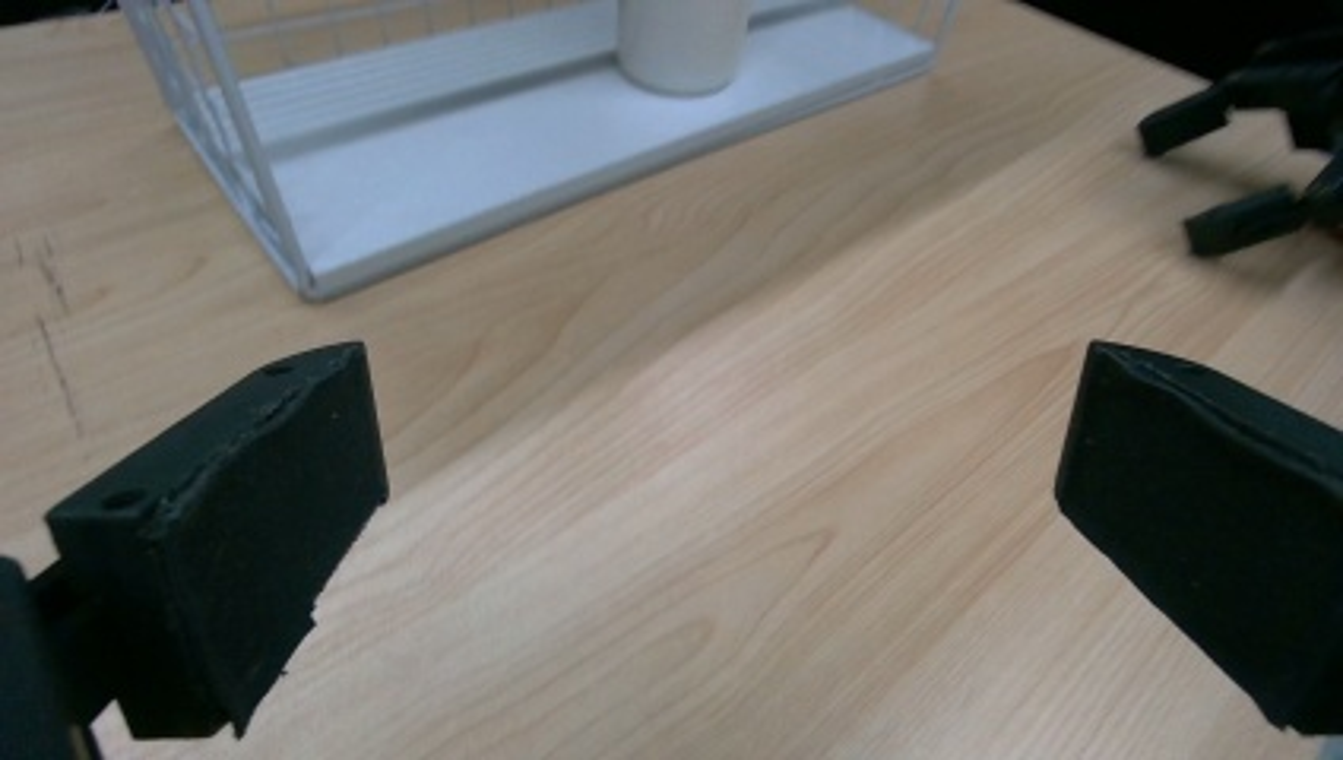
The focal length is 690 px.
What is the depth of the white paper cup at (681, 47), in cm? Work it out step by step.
Real span ≈ 6.2 cm
Edges: (619, 47), (742, 47)
Apparent span = 742 - 619 = 123 px
Depth = focal length × real span / apparent span = 690 × 6.2 / 123 = 34.8 cm
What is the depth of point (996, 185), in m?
0.368
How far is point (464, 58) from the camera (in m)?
0.357
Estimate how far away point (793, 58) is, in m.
0.401
